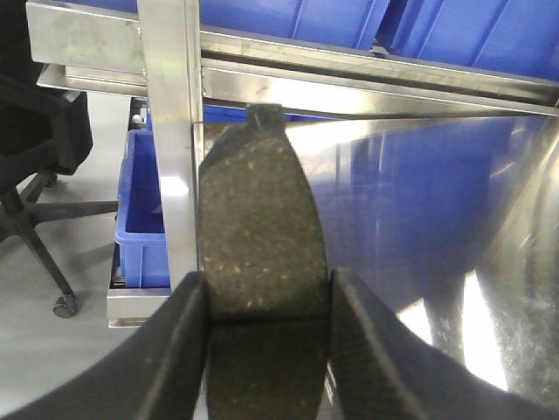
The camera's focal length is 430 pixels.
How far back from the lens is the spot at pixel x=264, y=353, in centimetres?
11.0 centimetres.
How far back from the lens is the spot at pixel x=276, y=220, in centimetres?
10.8 centimetres.
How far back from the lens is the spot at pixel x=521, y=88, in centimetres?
67.0 centimetres.
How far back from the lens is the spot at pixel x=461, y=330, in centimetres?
34.0 centimetres.
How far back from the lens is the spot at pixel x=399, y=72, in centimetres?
61.4 centimetres.
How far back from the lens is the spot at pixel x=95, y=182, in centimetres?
160.4 centimetres.
